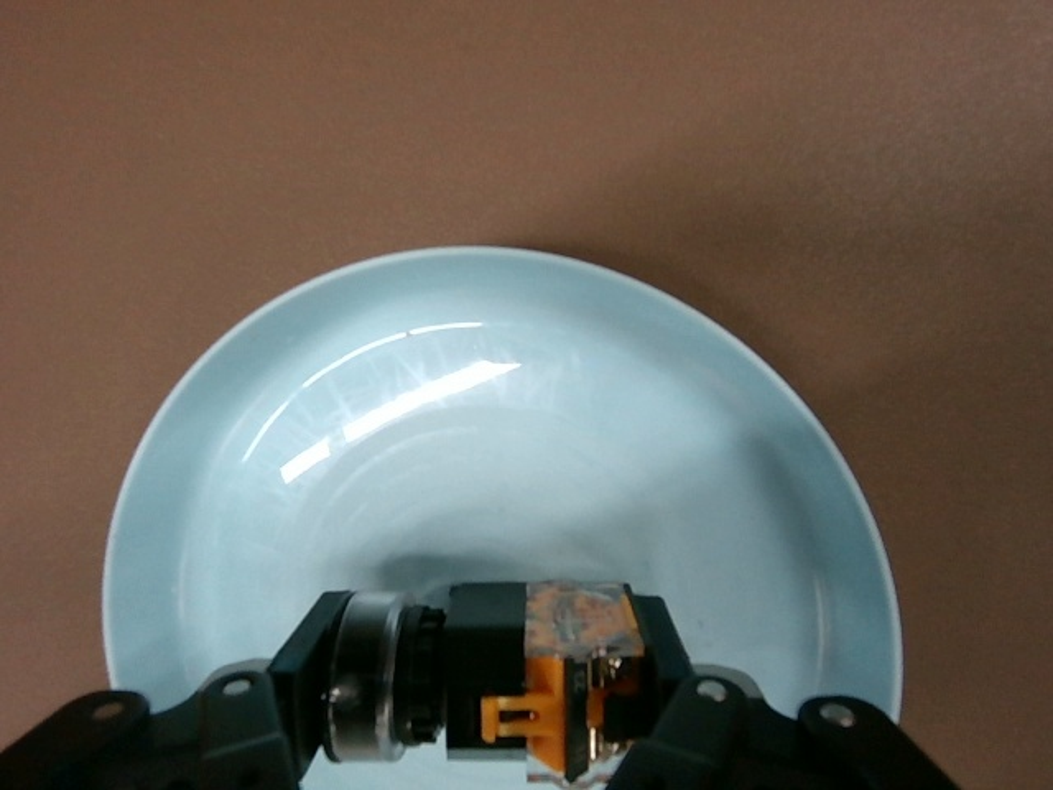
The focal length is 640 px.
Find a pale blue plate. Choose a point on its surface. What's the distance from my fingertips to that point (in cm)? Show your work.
Where the fingertips would meet: at (491, 643), depth ≈ 16.4 cm
Pale blue plate: at (433, 418), depth ≈ 15.4 cm
Ahead = object depth - fingertip depth = 15.4 - 16.4 = -1.0 cm
Right of the fingertips ≈ -1.3 cm
Down from the fingertips ≈ -5.8 cm
Straight-line distance = √(ahead² + right² + down²) = √((-1.0)² + (-1.3)² + (-5.8)²) = 6.0 cm
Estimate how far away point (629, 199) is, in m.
0.15
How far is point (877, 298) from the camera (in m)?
0.14
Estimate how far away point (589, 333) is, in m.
0.14
